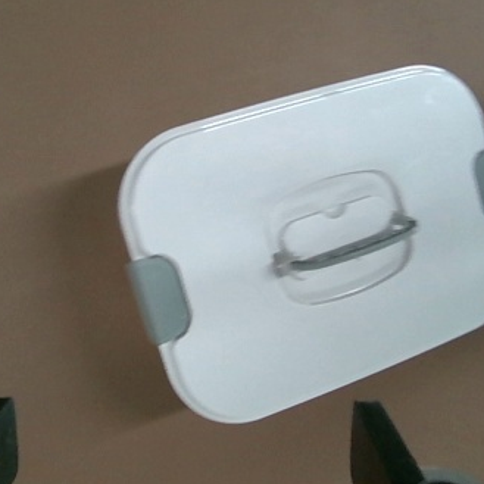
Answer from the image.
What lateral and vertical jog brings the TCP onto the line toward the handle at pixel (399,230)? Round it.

Right 16cm, up 2cm.

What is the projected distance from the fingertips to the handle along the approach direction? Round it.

32cm.

